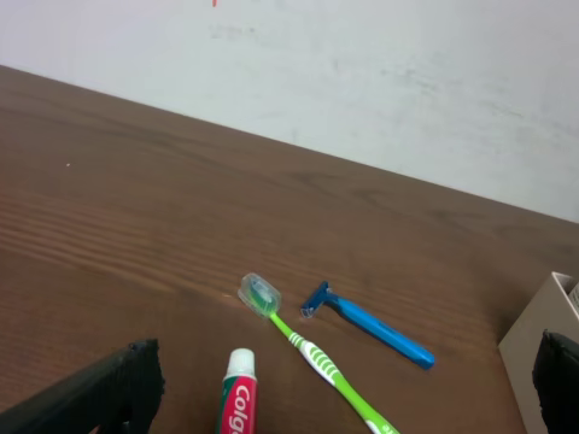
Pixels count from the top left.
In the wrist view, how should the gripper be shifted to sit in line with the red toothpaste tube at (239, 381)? left 6.2 cm, then down 12.3 cm
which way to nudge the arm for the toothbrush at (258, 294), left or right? left
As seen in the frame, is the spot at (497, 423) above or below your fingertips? below
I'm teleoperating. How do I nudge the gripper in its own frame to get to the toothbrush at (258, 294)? left 6.6 cm, then down 12.1 cm, then forward 18.5 cm
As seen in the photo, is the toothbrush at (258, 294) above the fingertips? yes
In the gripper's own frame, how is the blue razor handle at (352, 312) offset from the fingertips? right 1.0 cm, then down 14.2 cm, then forward 18.8 cm
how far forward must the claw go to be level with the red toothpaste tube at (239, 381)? approximately 10.0 cm
